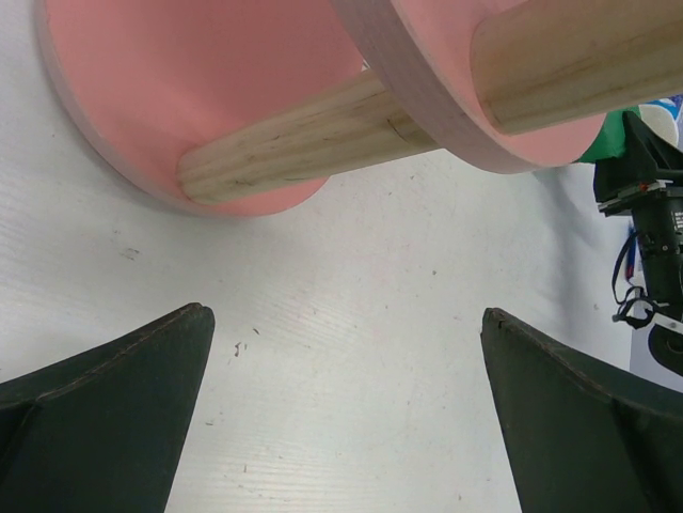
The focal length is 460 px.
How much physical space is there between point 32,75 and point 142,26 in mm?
55

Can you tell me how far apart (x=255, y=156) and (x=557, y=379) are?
13.2 cm

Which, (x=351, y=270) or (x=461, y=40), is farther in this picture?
(x=351, y=270)

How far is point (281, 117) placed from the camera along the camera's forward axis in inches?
6.59

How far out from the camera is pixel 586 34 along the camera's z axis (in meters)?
0.092

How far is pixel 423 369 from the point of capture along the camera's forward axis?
15.59 inches

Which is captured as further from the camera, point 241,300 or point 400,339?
point 400,339

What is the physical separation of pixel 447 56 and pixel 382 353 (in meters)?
0.287

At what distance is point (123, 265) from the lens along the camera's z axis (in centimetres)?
23.9

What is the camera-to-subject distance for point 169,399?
4.66 inches

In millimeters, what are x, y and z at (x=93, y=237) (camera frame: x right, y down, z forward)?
(-122, -9, 231)

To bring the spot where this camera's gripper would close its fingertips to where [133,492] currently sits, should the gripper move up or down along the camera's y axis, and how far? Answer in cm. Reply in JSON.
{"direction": "down", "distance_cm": 3.3}

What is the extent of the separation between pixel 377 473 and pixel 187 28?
1.064ft

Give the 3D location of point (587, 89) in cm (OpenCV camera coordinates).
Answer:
(5.3, -3.6, 9.7)

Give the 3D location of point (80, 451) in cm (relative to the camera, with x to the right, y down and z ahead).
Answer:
(-4.6, 3.5, 8.3)

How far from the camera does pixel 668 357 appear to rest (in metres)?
0.457

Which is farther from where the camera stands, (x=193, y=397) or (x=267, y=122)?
(x=267, y=122)

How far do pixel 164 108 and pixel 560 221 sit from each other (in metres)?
0.532

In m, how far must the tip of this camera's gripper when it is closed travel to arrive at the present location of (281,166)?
0.061

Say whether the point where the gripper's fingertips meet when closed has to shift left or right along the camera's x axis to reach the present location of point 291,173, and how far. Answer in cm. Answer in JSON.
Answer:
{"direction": "left", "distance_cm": 1.9}

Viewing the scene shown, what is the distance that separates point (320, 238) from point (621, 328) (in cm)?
65.4

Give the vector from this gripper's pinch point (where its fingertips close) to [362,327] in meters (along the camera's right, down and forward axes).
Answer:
(0.015, 0.035, 0.201)

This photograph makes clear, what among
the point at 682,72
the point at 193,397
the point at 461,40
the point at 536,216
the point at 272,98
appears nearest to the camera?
the point at 682,72

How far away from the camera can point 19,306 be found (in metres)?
0.210

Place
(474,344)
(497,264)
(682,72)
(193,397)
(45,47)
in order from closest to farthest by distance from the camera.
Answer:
(682,72)
(193,397)
(45,47)
(474,344)
(497,264)

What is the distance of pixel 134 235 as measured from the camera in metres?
0.244

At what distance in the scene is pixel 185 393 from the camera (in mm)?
129
